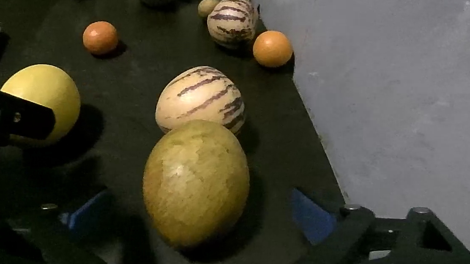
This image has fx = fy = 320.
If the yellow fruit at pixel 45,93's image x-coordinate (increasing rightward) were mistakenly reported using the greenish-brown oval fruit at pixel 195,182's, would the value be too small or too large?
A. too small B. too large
B
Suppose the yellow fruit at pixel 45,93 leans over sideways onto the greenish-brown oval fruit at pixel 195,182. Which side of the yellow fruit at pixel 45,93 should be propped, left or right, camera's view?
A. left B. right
B
